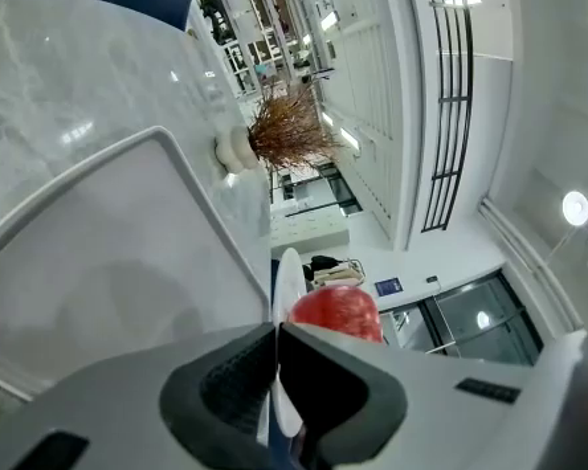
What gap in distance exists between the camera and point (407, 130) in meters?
2.285

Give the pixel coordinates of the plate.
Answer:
[288,277]

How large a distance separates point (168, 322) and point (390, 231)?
13.993ft

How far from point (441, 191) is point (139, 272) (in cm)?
429.9

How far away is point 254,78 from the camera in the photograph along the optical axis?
6.082 ft

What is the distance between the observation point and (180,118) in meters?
0.269

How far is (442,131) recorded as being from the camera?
2494 mm

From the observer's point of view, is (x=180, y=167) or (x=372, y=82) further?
(x=372, y=82)

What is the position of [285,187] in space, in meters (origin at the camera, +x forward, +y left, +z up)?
(5.652, 0.239, 1.375)

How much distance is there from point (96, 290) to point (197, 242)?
143 mm

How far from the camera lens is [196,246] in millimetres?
234

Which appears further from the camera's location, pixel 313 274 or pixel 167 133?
pixel 313 274

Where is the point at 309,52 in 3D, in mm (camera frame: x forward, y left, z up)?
(1971, -239, 2275)

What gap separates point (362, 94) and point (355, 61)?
0.650 metres

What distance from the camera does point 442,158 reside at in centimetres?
279.5

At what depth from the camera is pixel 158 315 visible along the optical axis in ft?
0.495

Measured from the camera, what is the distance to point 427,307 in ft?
10.450

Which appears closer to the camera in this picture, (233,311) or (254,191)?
(233,311)

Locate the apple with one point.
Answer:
(338,310)
